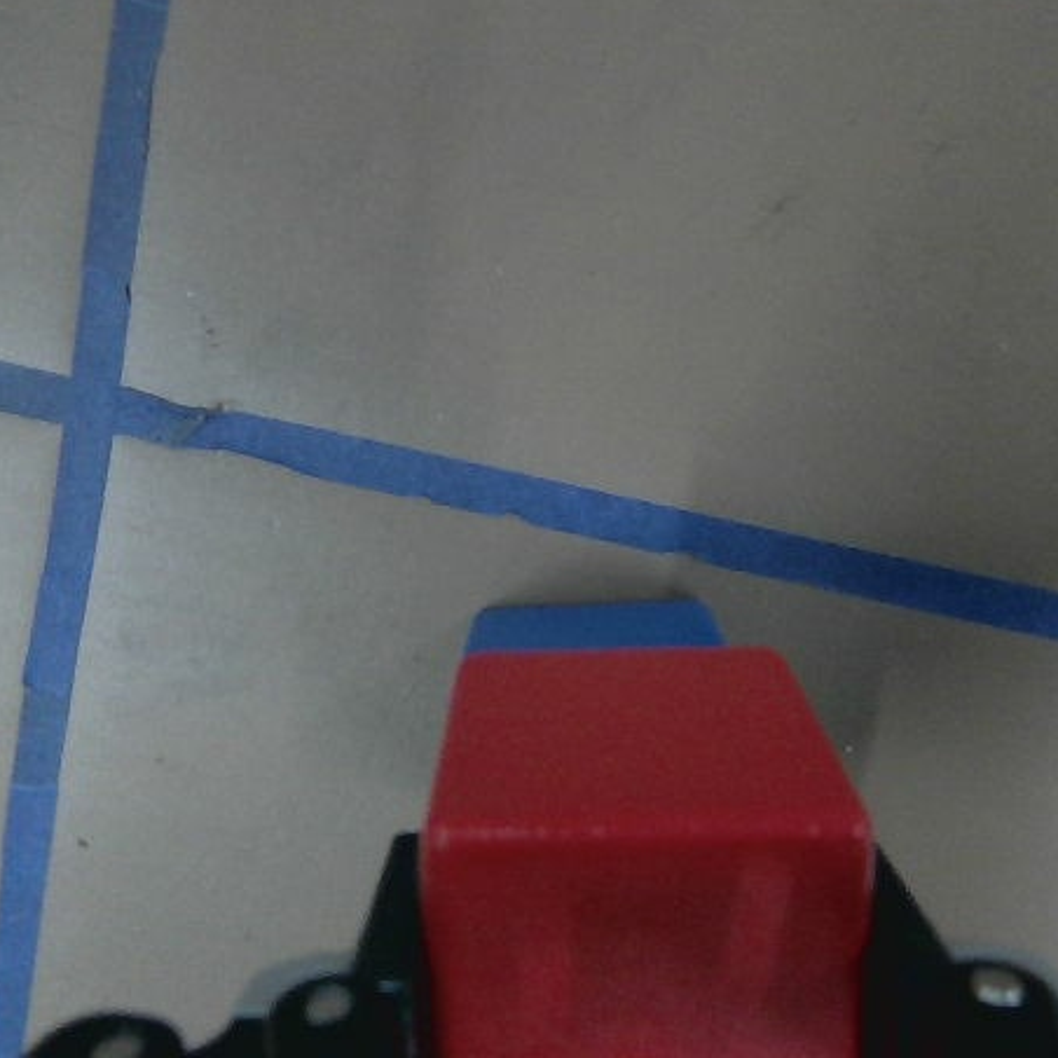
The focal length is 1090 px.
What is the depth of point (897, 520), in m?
0.219
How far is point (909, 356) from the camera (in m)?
0.212
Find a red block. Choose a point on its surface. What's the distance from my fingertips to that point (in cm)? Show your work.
Where the fingertips would meet: at (627, 888), depth ≈ 16.0 cm
Red block: at (649, 864), depth ≈ 13.1 cm
Ahead = object depth - fingertip depth = 13.1 - 16.0 = -2.9 cm
Right of the fingertips ≈ 0.0 cm
Down from the fingertips ≈ -1.3 cm
Total distance = √(ahead² + right² + down²) = √((-2.9)² + 0.0² + (-1.3)²) = 3.2 cm
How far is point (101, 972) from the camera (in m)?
0.242
